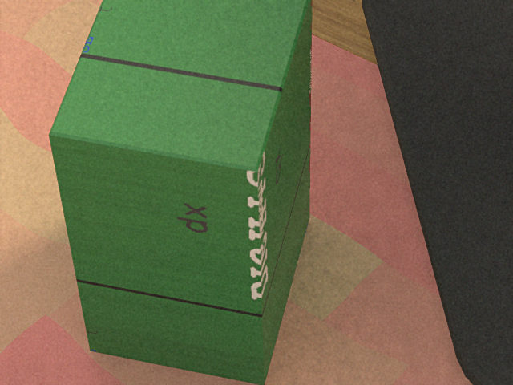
What's the distance from my viewpoint to point (116, 246)?
About 20.6 inches.
In this picture, how far from the camera is point (218, 206)?
About 19.4 inches.
Which is farther from the spot the photo was taken from, point (60, 132) or point (255, 371)?
Point (255, 371).
how far away is point (404, 100) from the camera in this shot
About 25.0 inches.
Quick one: depth of point (12, 253)?
About 24.0 inches.
In this picture, how far from the camera is point (450, 291)?
About 22.9 inches.
how far point (116, 246) from point (60, 132)
About 2.2 inches.
Can you estimate how far point (255, 371) is from point (218, 206)?
About 3.7 inches.
